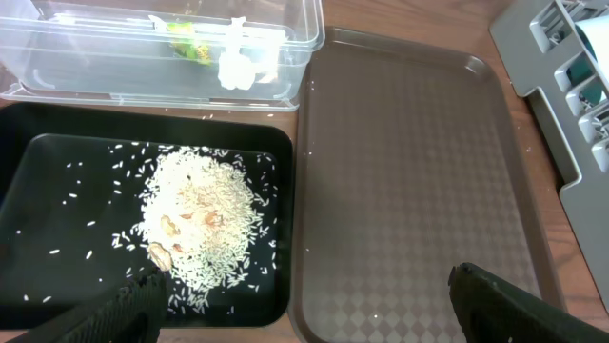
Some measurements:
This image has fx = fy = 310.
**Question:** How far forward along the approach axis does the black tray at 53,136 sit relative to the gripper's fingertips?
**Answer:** 22.2 centimetres along the approach axis.

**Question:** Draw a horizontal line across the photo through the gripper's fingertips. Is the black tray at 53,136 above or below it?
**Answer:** The black tray at 53,136 appears above the gripper's fingertips in the photo.

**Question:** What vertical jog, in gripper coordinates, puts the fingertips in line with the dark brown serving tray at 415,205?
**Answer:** You'd move 12.0 centimetres down.

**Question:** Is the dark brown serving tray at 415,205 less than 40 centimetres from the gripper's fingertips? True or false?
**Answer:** true

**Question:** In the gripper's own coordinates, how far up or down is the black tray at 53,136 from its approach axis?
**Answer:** It's 3.2 centimetres down.

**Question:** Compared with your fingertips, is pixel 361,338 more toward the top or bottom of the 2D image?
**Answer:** Pixel 361,338 is nearer the bottom of the 2D image than the fingertips.

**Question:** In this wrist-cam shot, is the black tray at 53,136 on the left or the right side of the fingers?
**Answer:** Hmm, left.

